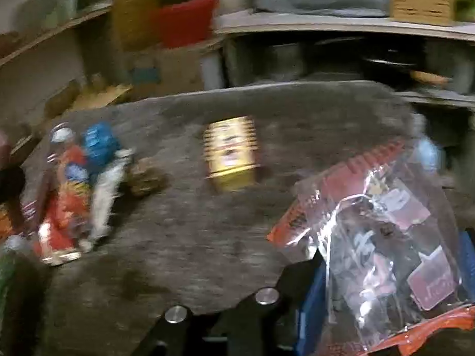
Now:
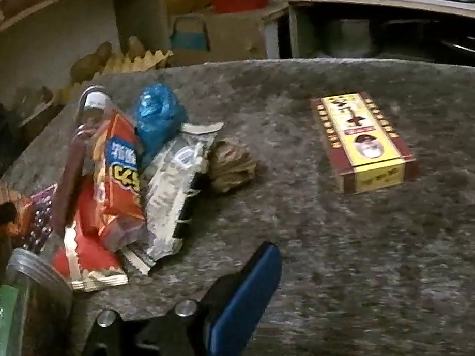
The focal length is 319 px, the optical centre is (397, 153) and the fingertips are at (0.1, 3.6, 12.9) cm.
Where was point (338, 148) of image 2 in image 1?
[207, 160]
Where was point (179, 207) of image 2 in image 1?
[108, 205]
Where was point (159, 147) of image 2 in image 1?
[101, 168]
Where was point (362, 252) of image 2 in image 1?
[213, 231]
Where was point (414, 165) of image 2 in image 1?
[265, 170]
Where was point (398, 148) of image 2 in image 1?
[254, 157]
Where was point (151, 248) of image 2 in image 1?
[92, 233]
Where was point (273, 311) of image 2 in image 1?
[152, 267]
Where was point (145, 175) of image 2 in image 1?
[92, 188]
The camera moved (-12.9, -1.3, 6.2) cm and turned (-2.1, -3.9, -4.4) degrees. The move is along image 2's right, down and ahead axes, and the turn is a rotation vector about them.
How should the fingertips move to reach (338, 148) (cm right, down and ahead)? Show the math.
Match in image 1: (207, 160)
Lens distortion: too large to triangulate
Depth ≈ 24.3 cm
Right of the camera = (x − centre x) × depth ÷ focal length = (338 − 397) × 24.3 ÷ 319 = -4.5 cm
Down from the camera = (y − centre y) × depth ÷ focal length = (148 − 153) × 24.3 ÷ 319 = -0.4 cm
From the fingertips = (right, down, depth) − fingertips = (-4.5, -0.4, 24.3) − (0.1, 3.6, 12.9) = (-4.6, -4.0, 11.4) cm
Between the fingers? no
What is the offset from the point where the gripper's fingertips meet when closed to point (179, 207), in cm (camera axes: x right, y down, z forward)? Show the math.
Match in image 1: (108, 205)
Lens distortion: too large to triangulate
Depth ≈ 16.8 cm
Right of the camera ≈ -14.0 cm
Down from the camera ≈ 3.5 cm
From the fingertips = (right, down, depth) − fingertips = (-14.0, 3.5, 16.8) − (0.1, 3.6, 12.9) = (-14.1, -0.1, 3.9) cm
Between the fingers? no
